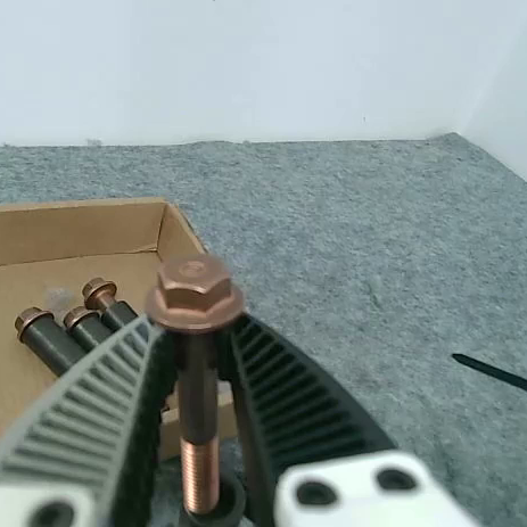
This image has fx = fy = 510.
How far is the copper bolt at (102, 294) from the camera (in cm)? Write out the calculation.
True size ≈ 1.9 cm
Opposite edges: (82, 294), (115, 294)
Size in the image = 115 - 82 = 33 px
Distance from the camera = focal length * true size / size in the image = 510 * 1.9 / 33 = 29.4 cm
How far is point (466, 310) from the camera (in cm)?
41.3
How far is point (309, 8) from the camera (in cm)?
47.9
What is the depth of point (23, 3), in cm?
36.3
